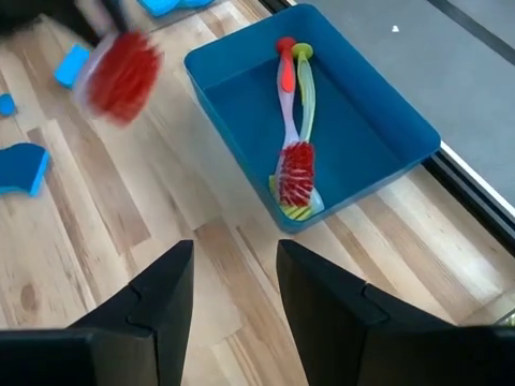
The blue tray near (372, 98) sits 0.379 meters from the gripper's fingertips.
